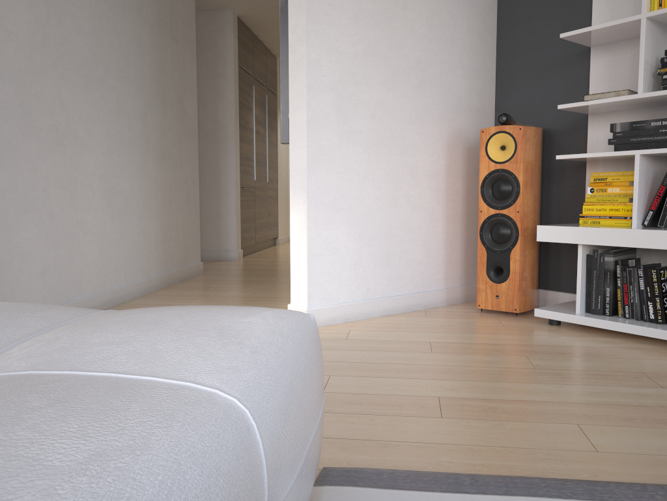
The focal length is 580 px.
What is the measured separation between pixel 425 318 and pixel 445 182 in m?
0.83

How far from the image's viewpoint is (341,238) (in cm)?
293

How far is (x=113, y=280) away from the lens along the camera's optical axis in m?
3.45

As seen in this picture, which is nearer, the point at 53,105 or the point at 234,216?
the point at 53,105

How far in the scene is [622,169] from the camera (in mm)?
2979

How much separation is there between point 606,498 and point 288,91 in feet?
7.54

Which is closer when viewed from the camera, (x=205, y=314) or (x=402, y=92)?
(x=205, y=314)

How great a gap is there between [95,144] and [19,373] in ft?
9.21

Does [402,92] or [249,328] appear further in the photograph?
[402,92]

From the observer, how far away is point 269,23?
6.17 meters

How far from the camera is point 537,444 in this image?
4.90 ft

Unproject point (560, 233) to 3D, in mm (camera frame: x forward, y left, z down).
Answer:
(2786, -1095, -80)

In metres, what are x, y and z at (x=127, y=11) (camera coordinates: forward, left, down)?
(3.59, 1.28, -1.48)

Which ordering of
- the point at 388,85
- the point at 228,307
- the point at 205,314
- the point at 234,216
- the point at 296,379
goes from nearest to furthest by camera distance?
the point at 296,379
the point at 205,314
the point at 228,307
the point at 388,85
the point at 234,216

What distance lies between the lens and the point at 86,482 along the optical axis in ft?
1.43

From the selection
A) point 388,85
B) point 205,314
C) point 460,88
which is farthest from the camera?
point 460,88

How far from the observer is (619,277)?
8.79 ft

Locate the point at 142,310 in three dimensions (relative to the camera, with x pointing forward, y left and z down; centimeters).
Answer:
(103, 34, 11)

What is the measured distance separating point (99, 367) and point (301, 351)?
350 mm

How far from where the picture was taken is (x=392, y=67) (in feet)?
10.0

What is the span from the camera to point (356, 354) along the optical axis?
236 centimetres

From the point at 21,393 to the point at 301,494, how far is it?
0.46 m

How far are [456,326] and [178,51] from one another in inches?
118
